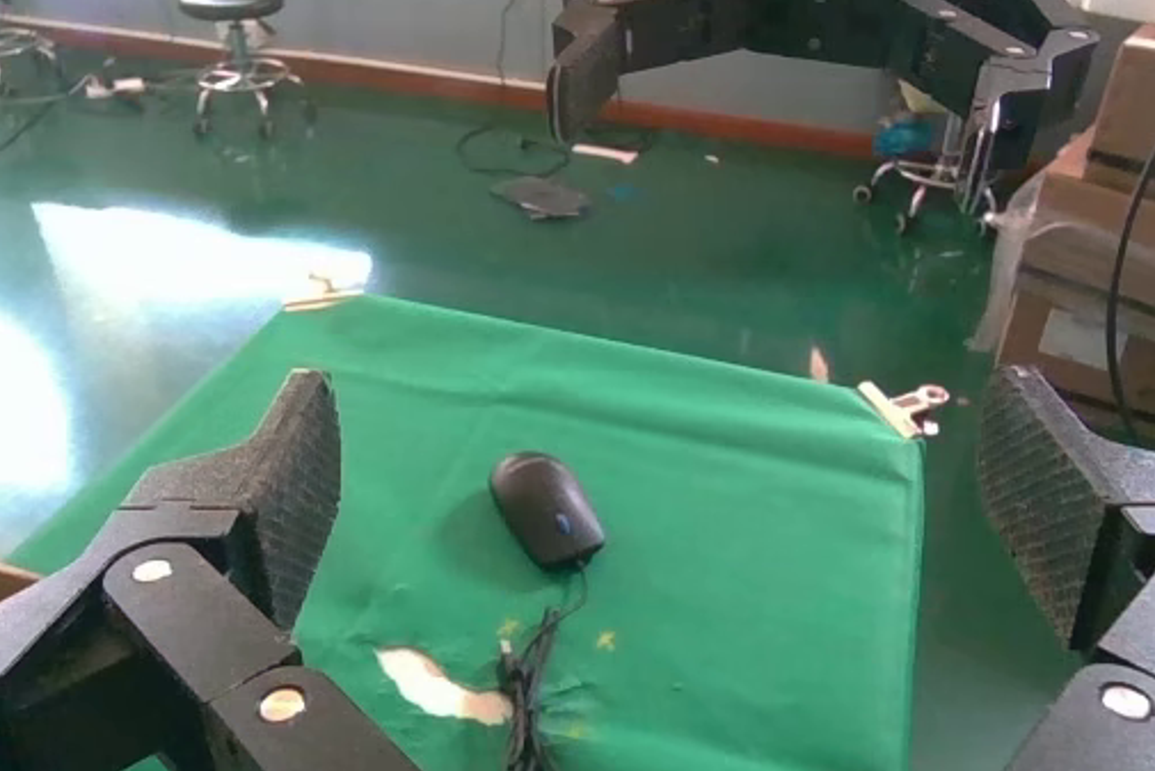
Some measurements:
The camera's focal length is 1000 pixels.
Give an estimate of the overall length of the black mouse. Best guess, 9.1cm.
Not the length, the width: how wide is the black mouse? Something like 5.9cm.
